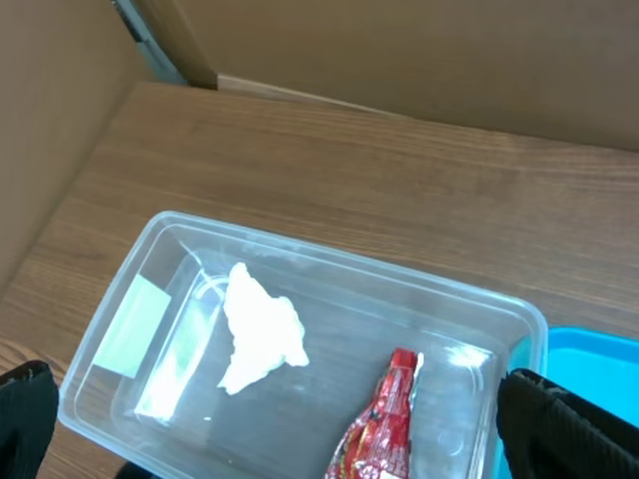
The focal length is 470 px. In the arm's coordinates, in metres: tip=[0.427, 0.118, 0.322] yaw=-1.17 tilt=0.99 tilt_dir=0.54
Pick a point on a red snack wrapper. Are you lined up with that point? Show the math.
Red snack wrapper: pixel (371, 456)
Spot straight below the gripper: (359, 459)
Offset right in the picture ≈ 0.009 m
Offset up in the picture ≈ 0.001 m
Picture right, in the arm's axes = (cos(yaw), sin(yaw)) = (cos(-1.17), sin(-1.17)) = (0.390, -0.921)
Picture up, in the arm's axes = (-sin(yaw), cos(yaw)) = (0.921, 0.390)
Move = offset right · picture right + offset up · picture up = 0.009 · (0.390, -0.921) + 0.001 · (0.921, 0.390) = (0.004, -0.008) m
Target = tip + move = (0.427, 0.118) + (0.004, -0.008) = (0.431, 0.110) m
Length of the move = √(0.004² + (-0.008)²) = 0.009 m
Lined up (within 0.02 m)? 0.009 < 0.02, so yes
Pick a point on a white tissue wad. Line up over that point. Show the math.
White tissue wad: pixel (264, 322)
Spot straight below the gripper: (359, 459)
Offset right in the picture ≈ -0.071 m
Offset up in the picture ≈ 0.104 m
Picture right, in the arm's axes = (cos(yaw), sin(yaw)) = (cos(-1.17), sin(-1.17)) = (0.390, -0.921)
Picture up, in the arm's axes = (-sin(yaw), cos(yaw)) = (0.921, 0.390)
Move = offset right · picture right + offset up · picture up = -0.071 · (0.390, -0.921) + 0.104 · (0.921, 0.390) = (0.068, 0.106) m
Target = tip + move = (0.427, 0.118) + (0.068, 0.106) = (0.495, 0.224) m
Length of the move = √(0.068² + 0.106²) = 0.126 m
Lined up before moving (within 0.02 m)? 0.126 ≥ 0.02, so no
